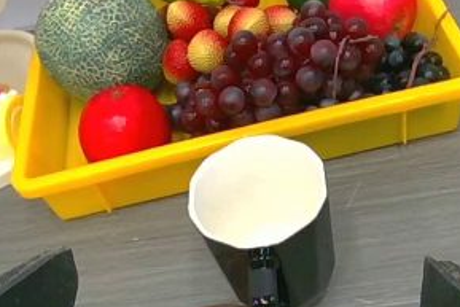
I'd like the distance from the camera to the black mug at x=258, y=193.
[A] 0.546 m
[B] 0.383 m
B

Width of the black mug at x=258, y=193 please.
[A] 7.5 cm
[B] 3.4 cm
A

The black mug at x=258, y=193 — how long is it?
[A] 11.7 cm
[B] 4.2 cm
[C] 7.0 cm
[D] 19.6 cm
A

